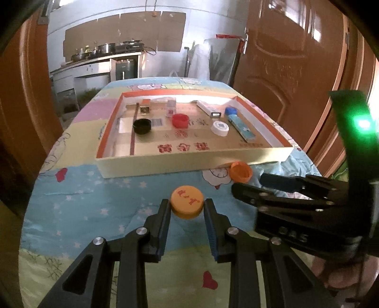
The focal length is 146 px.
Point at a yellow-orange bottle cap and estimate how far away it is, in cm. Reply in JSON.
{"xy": [187, 201], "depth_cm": 12.0}
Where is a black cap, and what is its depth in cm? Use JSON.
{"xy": [141, 126], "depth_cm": 21.6}
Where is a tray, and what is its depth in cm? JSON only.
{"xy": [154, 167], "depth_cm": 16.3}
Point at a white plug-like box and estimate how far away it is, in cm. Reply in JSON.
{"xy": [210, 110], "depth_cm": 28.4}
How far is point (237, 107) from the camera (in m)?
0.35
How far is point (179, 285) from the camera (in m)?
0.09
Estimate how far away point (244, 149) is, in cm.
17.7
